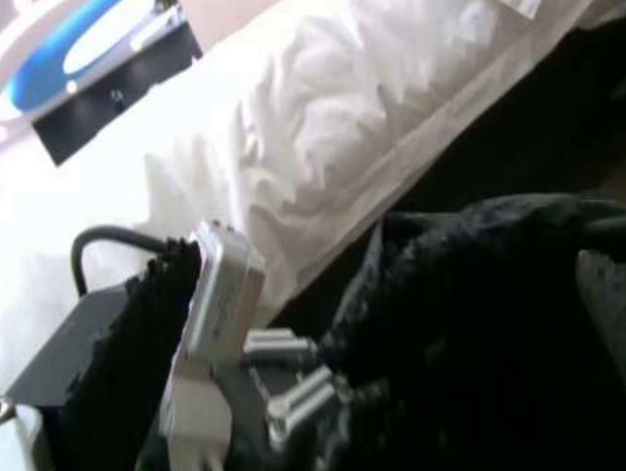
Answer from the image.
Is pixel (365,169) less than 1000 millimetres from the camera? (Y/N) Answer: Y
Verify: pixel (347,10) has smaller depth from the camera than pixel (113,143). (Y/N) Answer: N
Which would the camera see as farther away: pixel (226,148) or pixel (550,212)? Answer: pixel (226,148)
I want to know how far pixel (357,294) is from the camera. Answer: 257 millimetres
